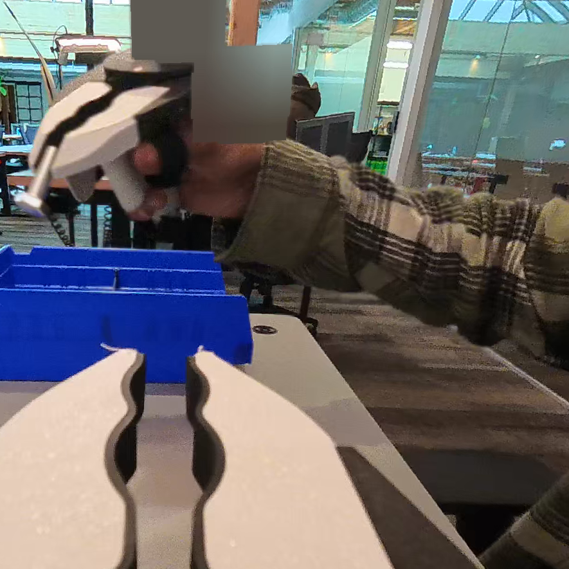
Estimate how far from the lens the bolt seen at (x=31, y=201) is. Say it as you would aloud.
Twenty-eight centimetres.
Tell me the distance from the viewpoint to the blue bin seen at (x=107, y=313). Say it as you would aloud.
Forty-nine centimetres.
Estimate the camera's range to point (x=168, y=420). Say it as you would aloud.
Forty-five centimetres.
what depth is point (x=270, y=371) at
Say it as you would aloud.
Sixty centimetres.
Estimate the distance between the camera and point (x=325, y=426). Say it as you would aloud.
Forty-nine centimetres.
Please determine how far apart point (x=325, y=426) and the bolt seen at (x=31, y=201) are. Say it as you would aloud.
Thirty-three centimetres.
